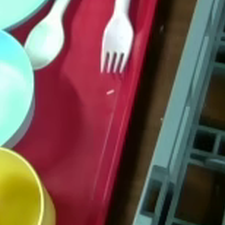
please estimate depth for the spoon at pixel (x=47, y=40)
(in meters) 0.416 m
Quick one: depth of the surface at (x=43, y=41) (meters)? 0.416 m
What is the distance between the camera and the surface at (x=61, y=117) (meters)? 0.400 m
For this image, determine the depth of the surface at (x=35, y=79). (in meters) 0.413 m
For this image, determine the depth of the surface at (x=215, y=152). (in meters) 0.363 m
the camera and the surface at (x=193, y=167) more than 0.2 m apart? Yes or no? yes
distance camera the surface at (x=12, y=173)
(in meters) 0.347 m
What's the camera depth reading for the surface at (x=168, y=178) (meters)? 0.298 m
